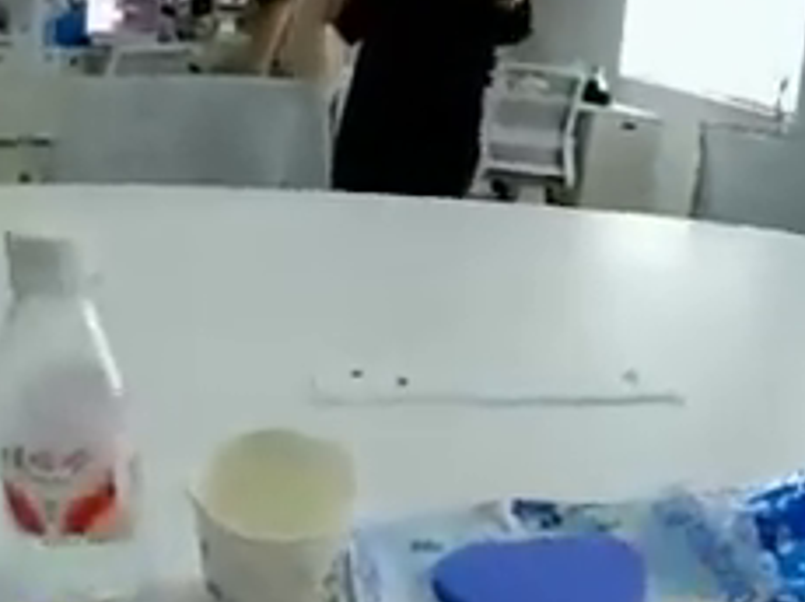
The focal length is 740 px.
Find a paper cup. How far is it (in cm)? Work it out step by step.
Location: (271, 495)
Endpoints: (201, 544), (341, 544)
Size in the image = 341 - 201 = 140 px
Real size ~ 5.3 cm
Distance from the camera = focal length * real size / size in the image = 740 * 5.3 / 140 = 28.0 cm
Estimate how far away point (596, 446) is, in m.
0.472
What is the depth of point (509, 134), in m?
3.314
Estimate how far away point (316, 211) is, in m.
0.975
